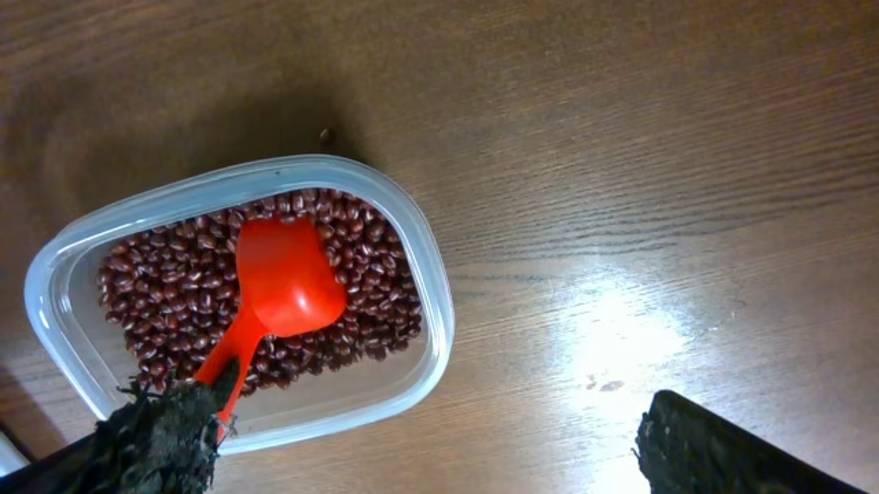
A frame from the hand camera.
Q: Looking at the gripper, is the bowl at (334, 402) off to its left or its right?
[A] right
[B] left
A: B
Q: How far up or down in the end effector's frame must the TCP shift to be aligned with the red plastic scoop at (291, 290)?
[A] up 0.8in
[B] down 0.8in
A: B
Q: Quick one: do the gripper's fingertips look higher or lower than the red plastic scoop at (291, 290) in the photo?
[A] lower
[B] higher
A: A
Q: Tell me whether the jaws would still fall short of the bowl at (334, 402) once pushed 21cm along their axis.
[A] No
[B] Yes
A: A
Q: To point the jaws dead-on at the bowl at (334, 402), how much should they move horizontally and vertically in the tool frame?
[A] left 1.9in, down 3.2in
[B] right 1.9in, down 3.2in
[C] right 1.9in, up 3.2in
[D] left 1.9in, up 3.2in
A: A
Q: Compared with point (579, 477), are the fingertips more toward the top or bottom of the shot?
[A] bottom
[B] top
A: B
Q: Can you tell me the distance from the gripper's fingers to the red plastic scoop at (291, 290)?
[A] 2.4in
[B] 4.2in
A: B
